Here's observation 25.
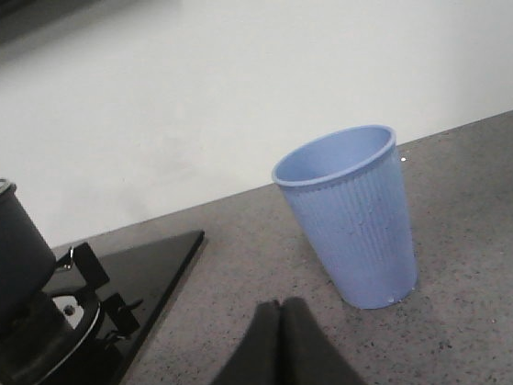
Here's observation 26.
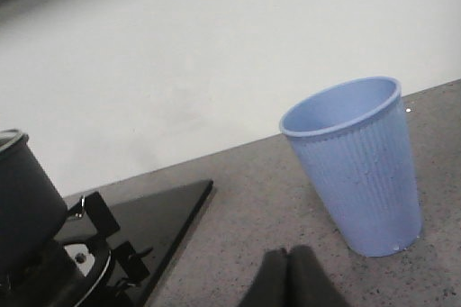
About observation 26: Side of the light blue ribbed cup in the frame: right.
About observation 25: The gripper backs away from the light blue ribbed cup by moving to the left.
